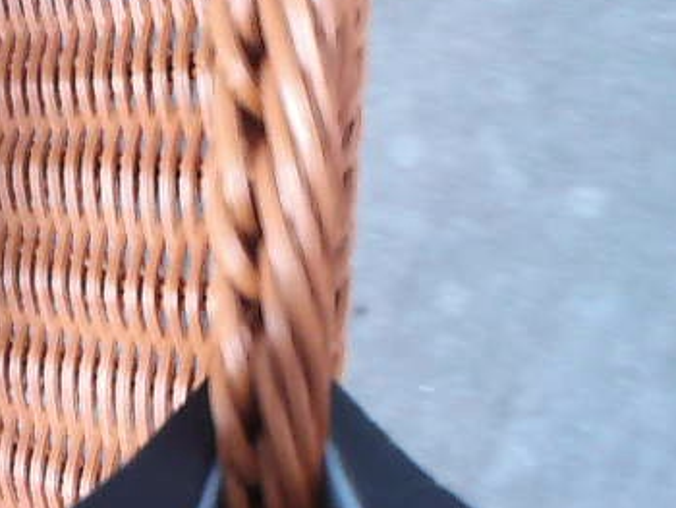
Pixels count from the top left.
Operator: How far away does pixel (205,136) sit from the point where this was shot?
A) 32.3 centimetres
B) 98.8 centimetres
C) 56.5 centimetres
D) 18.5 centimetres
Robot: D)
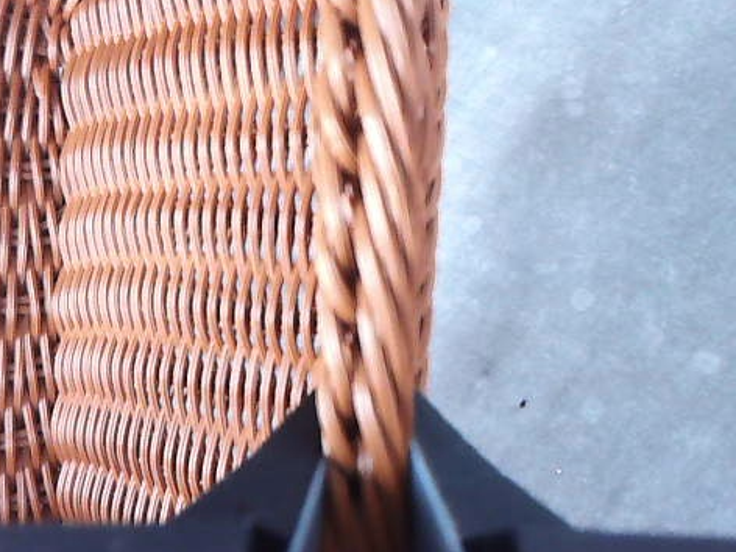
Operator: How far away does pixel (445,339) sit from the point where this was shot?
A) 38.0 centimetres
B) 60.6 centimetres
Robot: A)
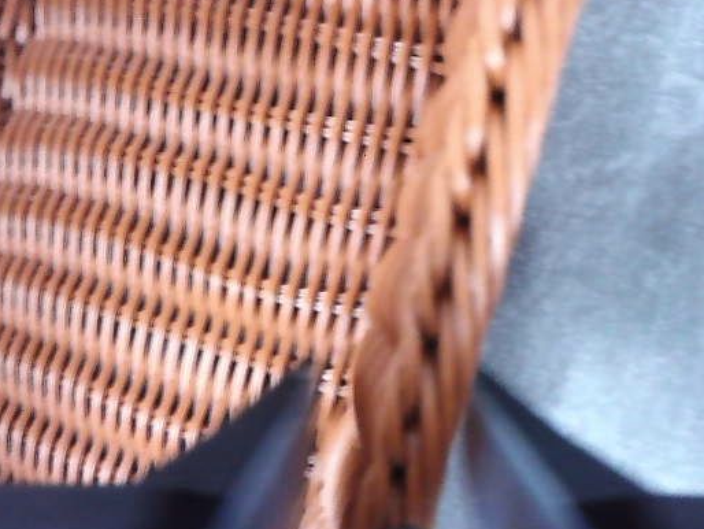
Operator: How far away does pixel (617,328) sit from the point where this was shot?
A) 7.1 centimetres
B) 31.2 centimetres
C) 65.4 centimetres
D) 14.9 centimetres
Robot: D)
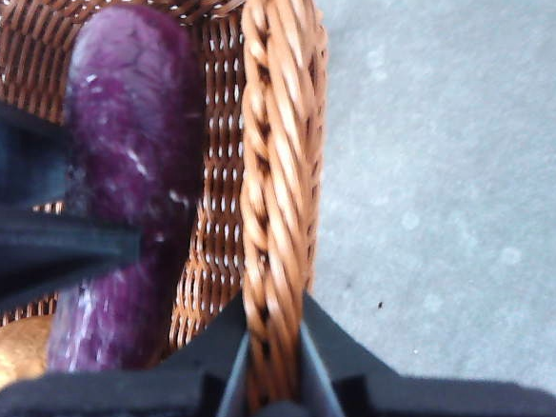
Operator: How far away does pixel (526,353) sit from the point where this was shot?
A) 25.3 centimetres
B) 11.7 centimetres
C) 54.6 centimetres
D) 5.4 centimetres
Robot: A)
